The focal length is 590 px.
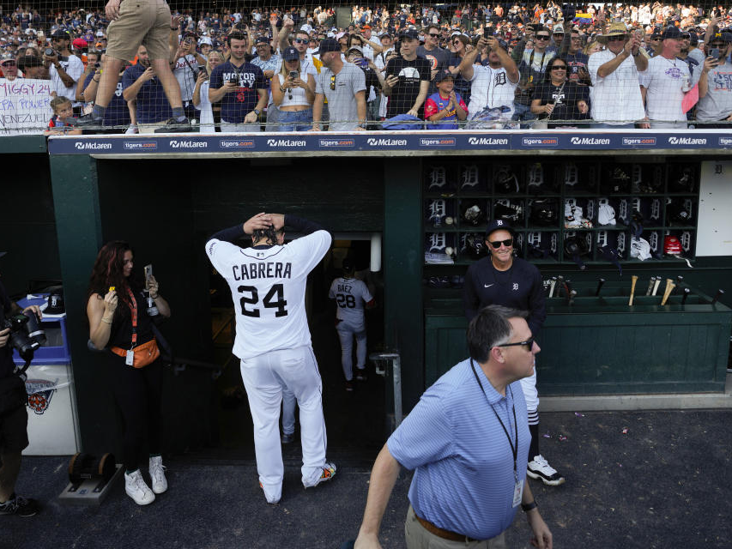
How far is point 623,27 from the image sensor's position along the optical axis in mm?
5756

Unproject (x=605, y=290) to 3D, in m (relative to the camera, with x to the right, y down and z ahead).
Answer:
(2.70, 0.18, 6.66)

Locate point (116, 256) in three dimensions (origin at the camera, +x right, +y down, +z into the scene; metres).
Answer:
(-1.84, -0.14, 4.41)

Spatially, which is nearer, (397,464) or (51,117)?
(397,464)

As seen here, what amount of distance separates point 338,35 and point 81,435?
7.01 m

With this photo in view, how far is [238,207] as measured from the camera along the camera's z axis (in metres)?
6.37

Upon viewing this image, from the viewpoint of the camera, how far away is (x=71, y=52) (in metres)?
8.26

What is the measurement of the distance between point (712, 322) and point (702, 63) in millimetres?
2717

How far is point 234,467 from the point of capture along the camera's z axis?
5090 millimetres

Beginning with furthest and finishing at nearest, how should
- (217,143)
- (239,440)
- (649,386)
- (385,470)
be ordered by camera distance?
1. (239,440)
2. (649,386)
3. (217,143)
4. (385,470)

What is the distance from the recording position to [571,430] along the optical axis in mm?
5555

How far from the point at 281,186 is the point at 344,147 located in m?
1.36

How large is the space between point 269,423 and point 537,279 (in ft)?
7.72

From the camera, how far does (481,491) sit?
241cm

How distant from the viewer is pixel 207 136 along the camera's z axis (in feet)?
16.5

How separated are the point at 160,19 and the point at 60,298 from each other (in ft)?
9.05

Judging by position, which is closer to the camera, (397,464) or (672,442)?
(397,464)

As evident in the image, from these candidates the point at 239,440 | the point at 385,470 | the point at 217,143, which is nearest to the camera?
the point at 385,470

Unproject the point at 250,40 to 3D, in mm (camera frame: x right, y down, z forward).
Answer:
(-1540, -3110, 7937)

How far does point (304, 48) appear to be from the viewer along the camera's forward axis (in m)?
7.82

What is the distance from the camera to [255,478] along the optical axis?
4895mm

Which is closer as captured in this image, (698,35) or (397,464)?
(397,464)

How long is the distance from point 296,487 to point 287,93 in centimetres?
387
